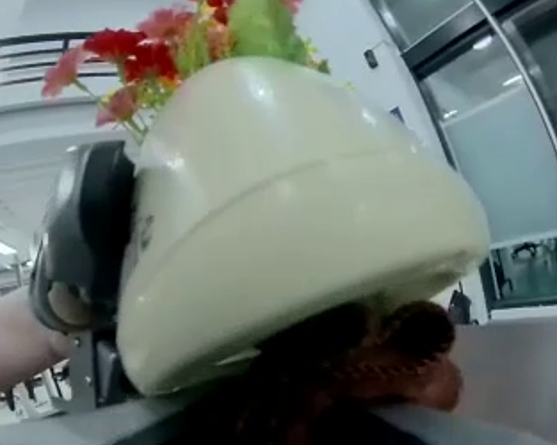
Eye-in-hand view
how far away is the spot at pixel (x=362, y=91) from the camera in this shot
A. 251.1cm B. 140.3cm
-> A
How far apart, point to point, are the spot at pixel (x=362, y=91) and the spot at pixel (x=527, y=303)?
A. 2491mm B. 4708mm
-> A
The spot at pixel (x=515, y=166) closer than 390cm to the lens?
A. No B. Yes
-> B
